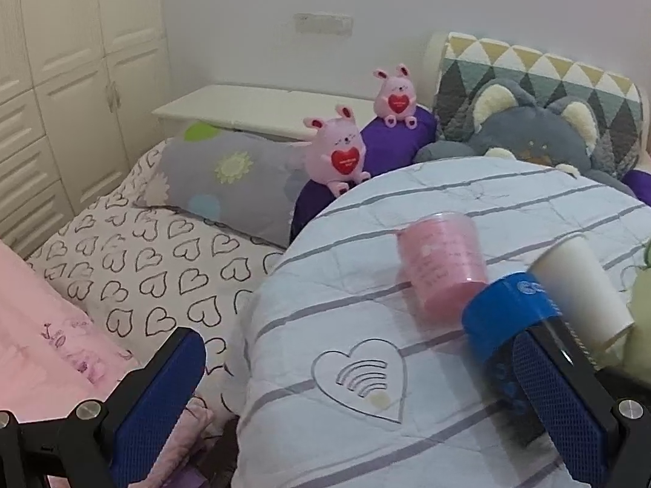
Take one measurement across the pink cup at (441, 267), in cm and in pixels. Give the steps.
True size ≈ 5.8 cm
Endpoints: (409, 278), (481, 254)
Size in the image = √((481 - 409)² + (278 - 254)²) = 76 px
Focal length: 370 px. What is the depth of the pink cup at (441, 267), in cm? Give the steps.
Distance = focal length × true size / size in the image = 370 × 5.8 / 76 = 28.2 cm
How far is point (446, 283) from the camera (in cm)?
25.1
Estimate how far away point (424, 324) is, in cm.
27.5
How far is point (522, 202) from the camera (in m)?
0.419
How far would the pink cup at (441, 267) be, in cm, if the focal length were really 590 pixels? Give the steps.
Distance = focal length × true size / size in the image = 590 × 5.8 / 76 = 45.0 cm
